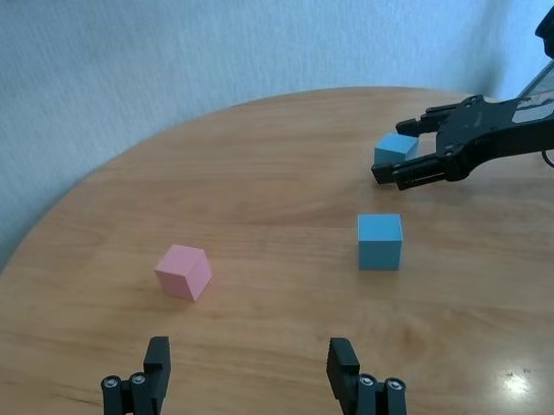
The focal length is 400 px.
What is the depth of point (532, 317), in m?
0.248
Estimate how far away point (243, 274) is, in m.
0.331
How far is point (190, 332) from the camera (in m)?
0.297
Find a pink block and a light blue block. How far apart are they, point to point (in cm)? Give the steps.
Pink block: pixel (182, 272), depth ≈ 30.2 cm
Light blue block: pixel (396, 147), depth ≈ 36.7 cm
Offset in the image plane ≈ 22.1 cm
Depth offset = 36.7 − 30.2 = 6.5 cm
Distance = √(offset in the image plane² + depth offset²) = √(22.1² + 6.5²) = 23.0 cm
